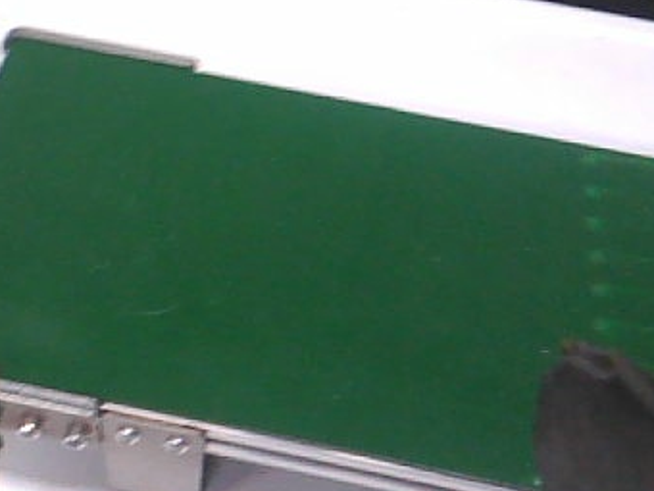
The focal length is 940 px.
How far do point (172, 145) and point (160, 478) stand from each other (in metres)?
0.120

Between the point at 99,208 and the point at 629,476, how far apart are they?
262 mm

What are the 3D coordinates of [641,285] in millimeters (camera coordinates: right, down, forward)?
(112, 14, 347)

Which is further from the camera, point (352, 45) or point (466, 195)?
point (352, 45)

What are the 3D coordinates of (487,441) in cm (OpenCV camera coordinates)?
(5.0, 6.1, 30.5)

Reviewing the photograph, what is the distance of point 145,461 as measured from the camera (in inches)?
12.44

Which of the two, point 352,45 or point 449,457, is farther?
point 352,45

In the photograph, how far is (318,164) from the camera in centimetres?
35.7

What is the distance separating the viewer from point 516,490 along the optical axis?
0.298 metres

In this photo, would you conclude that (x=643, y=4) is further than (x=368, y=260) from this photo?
Yes

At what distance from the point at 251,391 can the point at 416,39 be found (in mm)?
260

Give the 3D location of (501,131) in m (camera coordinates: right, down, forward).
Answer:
(0.069, -0.045, 0.378)

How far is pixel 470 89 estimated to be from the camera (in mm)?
482

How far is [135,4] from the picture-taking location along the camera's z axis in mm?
483

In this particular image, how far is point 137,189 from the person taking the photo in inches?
13.32

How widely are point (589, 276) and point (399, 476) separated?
10.5 cm

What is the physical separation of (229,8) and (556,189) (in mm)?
214

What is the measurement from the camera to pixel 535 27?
0.516 m

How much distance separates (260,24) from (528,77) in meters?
0.142

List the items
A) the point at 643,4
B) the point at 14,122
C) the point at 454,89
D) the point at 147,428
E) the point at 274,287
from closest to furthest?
1. the point at 147,428
2. the point at 274,287
3. the point at 14,122
4. the point at 454,89
5. the point at 643,4

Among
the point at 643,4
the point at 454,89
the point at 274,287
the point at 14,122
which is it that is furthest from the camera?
the point at 643,4

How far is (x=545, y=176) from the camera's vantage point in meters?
0.369

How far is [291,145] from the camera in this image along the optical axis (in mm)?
360
